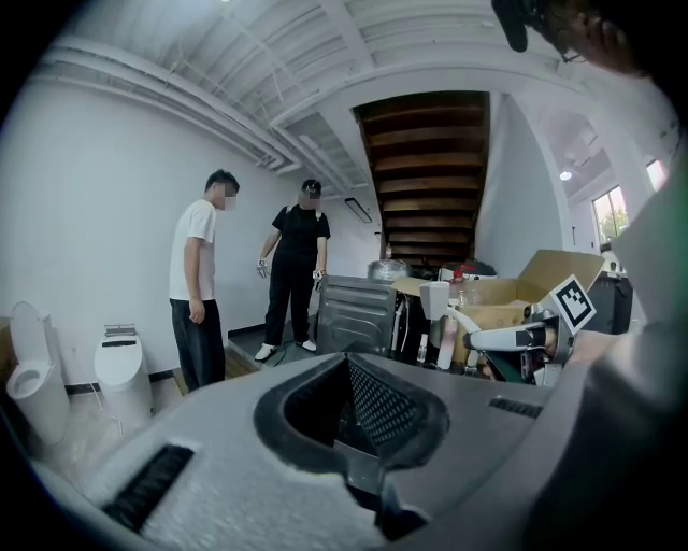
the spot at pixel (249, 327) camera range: 190 cm
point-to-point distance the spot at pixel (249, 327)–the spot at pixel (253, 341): 29 cm
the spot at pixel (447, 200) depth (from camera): 172 cm
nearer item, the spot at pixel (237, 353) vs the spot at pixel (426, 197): The spot at pixel (237, 353)
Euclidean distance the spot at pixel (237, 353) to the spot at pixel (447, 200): 306 cm
